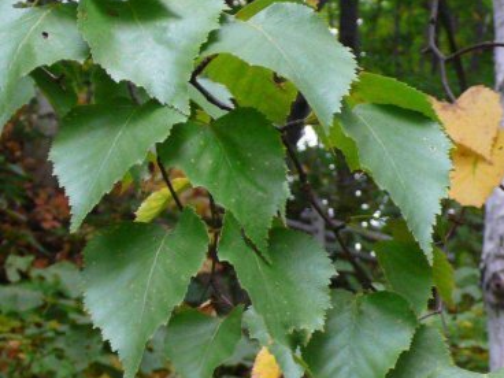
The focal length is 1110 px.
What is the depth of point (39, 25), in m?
0.50
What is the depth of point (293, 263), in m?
0.51
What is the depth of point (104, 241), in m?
0.51
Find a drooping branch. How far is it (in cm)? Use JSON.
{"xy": [326, 215], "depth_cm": 57.7}
